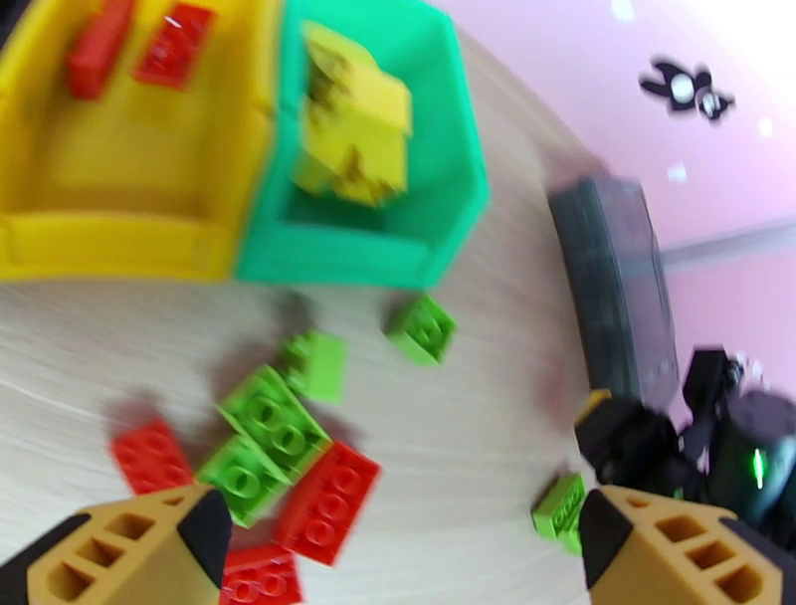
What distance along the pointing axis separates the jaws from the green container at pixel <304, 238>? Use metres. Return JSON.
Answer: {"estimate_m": 0.115}
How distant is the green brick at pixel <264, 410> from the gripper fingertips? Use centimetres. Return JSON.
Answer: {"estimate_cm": 11.7}
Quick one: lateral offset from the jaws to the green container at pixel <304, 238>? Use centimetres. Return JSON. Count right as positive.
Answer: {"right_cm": -4.4}
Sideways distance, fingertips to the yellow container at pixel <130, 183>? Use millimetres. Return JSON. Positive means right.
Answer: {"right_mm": -137}
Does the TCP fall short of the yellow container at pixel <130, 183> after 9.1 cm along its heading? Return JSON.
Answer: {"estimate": true}
